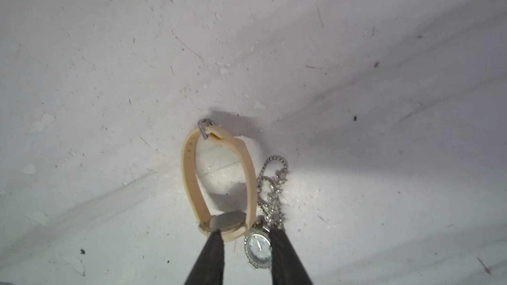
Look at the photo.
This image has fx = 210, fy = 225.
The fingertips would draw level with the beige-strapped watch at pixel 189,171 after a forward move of 2.7 in.
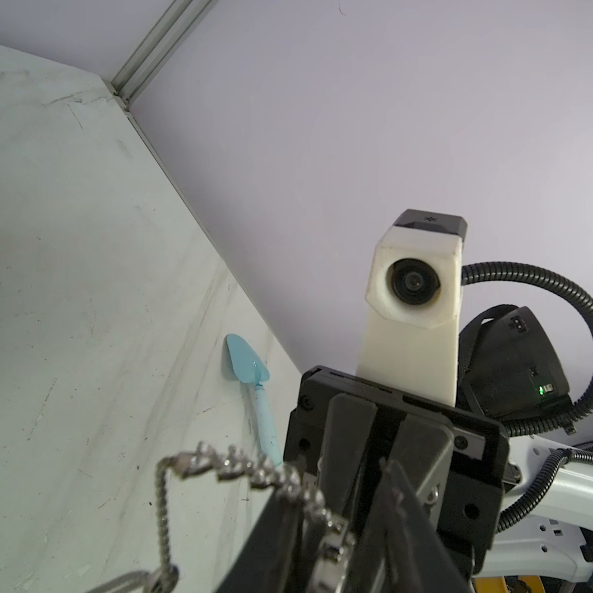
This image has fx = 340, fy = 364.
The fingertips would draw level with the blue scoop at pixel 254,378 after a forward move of 13.2 in.
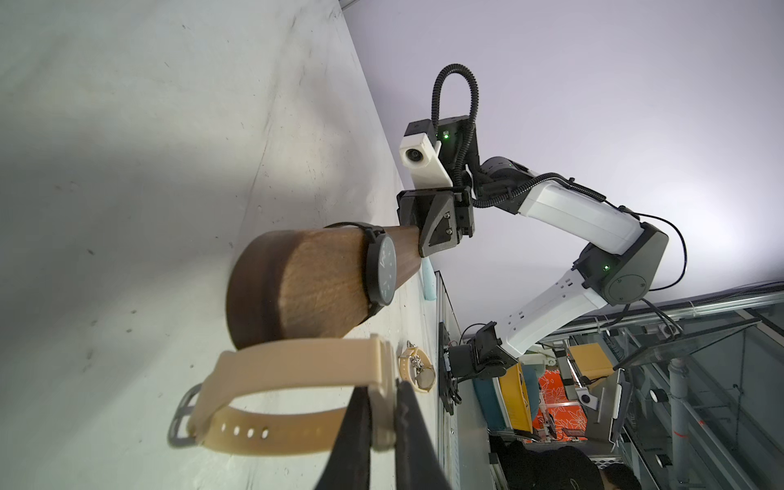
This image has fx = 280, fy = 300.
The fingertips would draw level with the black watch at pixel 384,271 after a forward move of 3.2 in.
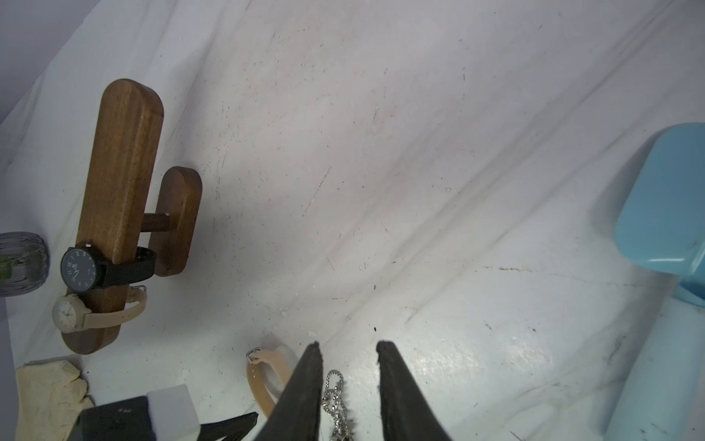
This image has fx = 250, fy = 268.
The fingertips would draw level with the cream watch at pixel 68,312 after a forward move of 4.2 in.
